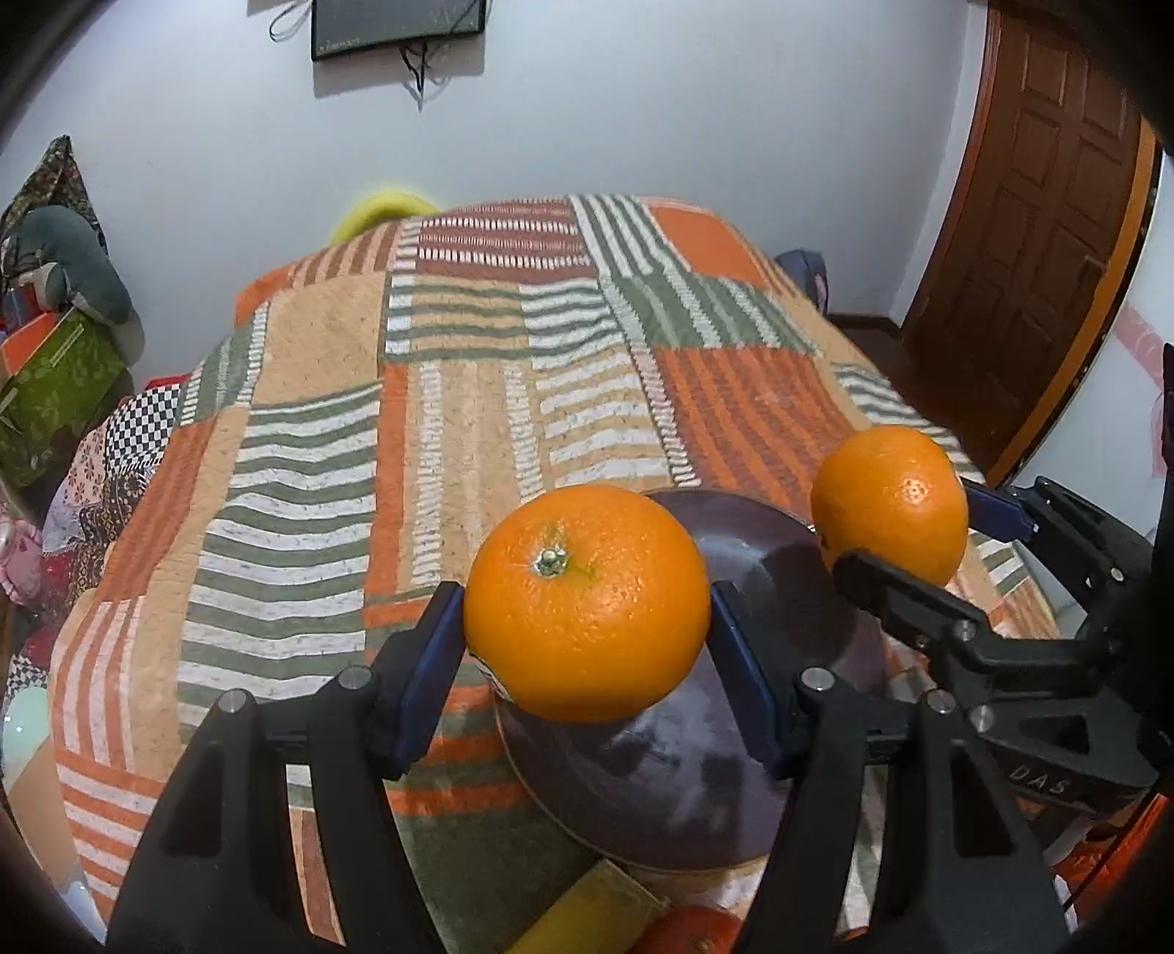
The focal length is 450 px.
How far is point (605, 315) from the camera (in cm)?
37.4
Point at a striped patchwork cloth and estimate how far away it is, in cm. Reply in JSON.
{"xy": [401, 385], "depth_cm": 31.3}
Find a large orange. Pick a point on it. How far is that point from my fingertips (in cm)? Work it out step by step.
Where the fingertips would meet: at (587, 590), depth ≈ 13.1 cm
Large orange: at (588, 588), depth ≈ 9.2 cm
Ahead = object depth - fingertip depth = 9.2 - 13.1 = -3.9 cm
Right of the fingertips ≈ 0.0 cm
Down from the fingertips ≈ -1.1 cm
Straight-line distance = √(ahead² + right² + down²) = √((-3.9)² + 0.0² + (-1.1)²) = 4.1 cm
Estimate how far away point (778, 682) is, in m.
0.07
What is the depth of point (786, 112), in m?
0.96
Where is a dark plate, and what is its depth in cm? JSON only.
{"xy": [666, 789], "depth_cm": 16.0}
